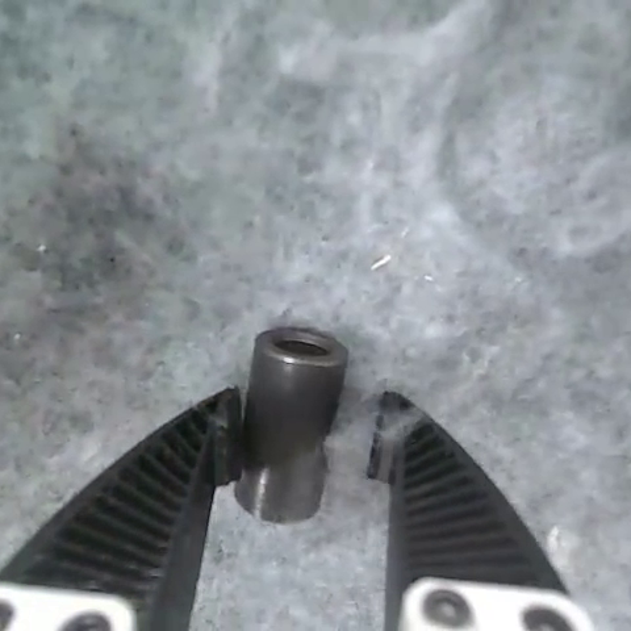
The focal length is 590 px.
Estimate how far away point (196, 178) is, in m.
0.118
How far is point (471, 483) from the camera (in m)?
0.101
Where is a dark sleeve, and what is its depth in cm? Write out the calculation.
Position in the image: (291, 387)
Edge pixels: (268, 520), (306, 328)
Size in pixels = √((306 − 268)² + (520 − 328)²) = 196 px
Actual size ≈ 4.0 cm
Distance = focal length × actual size ÷ size in pixels = 590 × 4.0 ÷ 196 = 12.0 cm
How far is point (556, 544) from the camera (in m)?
0.134
